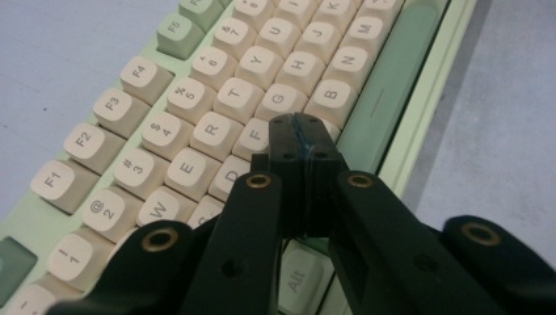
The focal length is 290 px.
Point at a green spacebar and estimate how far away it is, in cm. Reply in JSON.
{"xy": [363, 141], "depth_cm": 10.5}
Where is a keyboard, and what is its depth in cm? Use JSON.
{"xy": [244, 62], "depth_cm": 12.7}
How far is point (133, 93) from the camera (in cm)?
12.8
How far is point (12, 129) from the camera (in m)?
0.185
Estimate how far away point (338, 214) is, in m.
0.079
